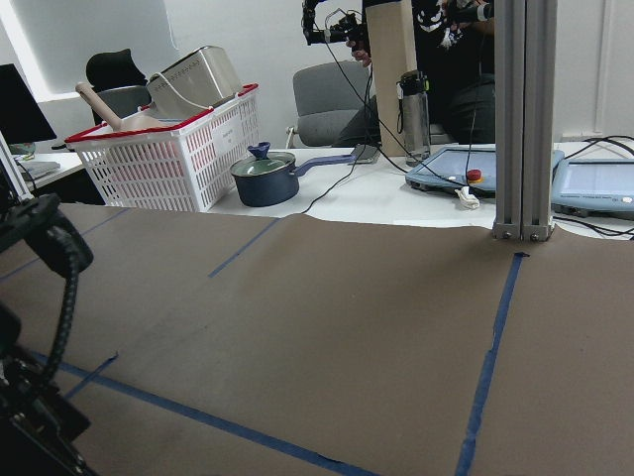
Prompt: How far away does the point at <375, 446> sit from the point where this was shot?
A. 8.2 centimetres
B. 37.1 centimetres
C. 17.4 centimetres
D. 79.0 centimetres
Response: B

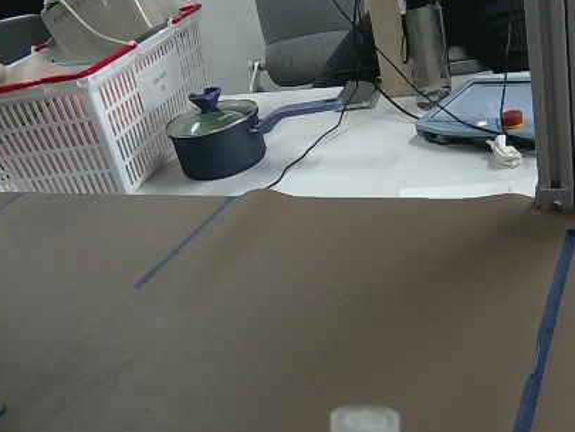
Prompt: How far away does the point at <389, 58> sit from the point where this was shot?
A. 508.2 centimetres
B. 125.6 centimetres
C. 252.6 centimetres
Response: B

